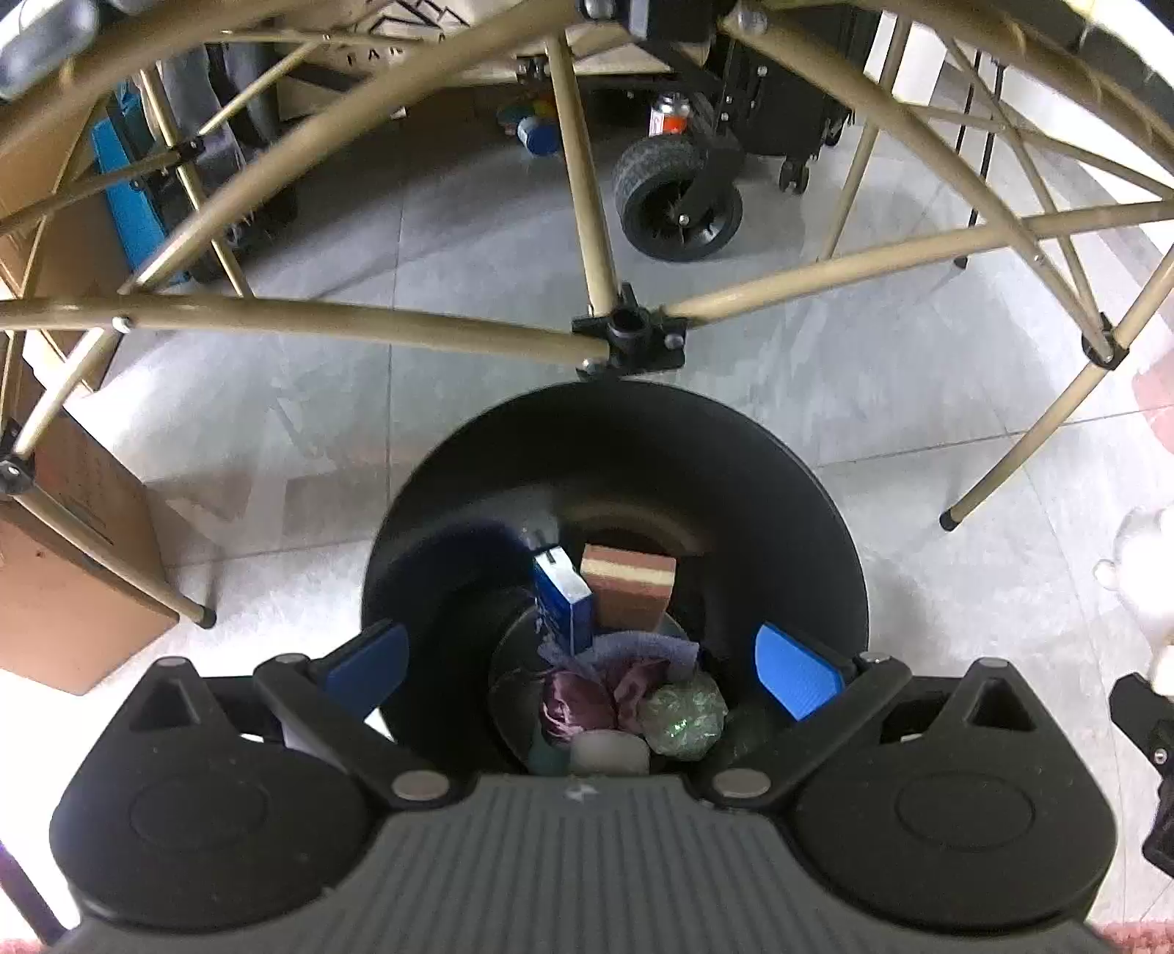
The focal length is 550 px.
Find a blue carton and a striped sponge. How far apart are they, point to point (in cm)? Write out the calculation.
Blue carton: pixel (563, 601), depth ≈ 38.5 cm
Striped sponge: pixel (630, 583), depth ≈ 39.8 cm
Gap in the image plane ≈ 5.0 cm
Depth gap = 39.8 - 38.5 = 1.3 cm
Distance = √(gap in the image plane² + depth gap²) = √(5.0² + 1.3²) = 5.2 cm
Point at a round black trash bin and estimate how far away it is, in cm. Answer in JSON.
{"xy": [616, 456], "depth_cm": 32.8}
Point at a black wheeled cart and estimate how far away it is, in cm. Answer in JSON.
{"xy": [678, 197], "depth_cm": 63.5}
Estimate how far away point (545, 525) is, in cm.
38.9
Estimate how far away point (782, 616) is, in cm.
29.0
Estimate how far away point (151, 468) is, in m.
0.550
